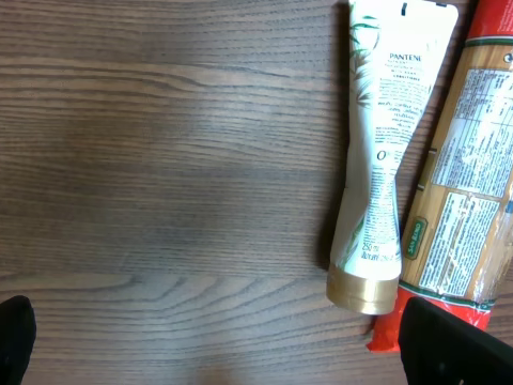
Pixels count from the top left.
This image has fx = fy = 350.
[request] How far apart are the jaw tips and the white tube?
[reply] The Euclidean distance from the gripper fingertips to the white tube is 22.7cm.
